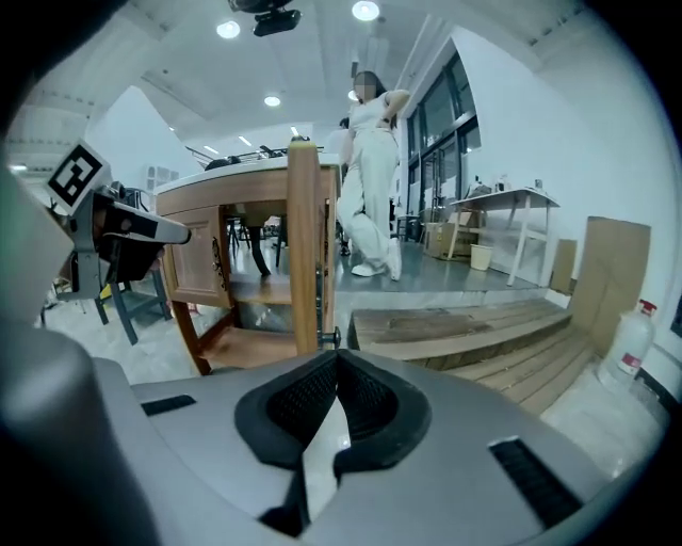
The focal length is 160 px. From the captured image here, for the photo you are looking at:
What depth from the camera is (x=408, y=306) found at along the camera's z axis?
803 millimetres

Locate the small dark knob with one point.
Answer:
(330, 337)

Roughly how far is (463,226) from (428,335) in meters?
1.821

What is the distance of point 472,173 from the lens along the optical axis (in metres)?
2.084

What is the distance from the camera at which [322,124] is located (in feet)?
15.542

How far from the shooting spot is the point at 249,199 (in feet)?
1.095

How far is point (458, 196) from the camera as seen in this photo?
8.193 feet

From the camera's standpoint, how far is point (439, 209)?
3153 mm

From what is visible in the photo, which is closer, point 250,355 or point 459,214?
point 250,355

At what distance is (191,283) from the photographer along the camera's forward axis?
394 millimetres

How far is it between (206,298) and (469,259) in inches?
99.99

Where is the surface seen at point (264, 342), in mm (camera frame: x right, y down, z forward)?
(-323, 310, 628)

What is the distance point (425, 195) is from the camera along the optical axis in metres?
3.684

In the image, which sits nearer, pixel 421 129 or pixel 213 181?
pixel 213 181

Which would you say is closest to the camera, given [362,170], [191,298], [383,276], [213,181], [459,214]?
[213,181]

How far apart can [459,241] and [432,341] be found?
1.781m

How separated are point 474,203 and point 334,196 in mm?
1888

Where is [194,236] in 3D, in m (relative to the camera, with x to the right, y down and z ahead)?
(-0.413, -0.100, 0.362)

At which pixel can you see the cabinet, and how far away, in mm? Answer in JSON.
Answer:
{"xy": [198, 262], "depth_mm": 380}
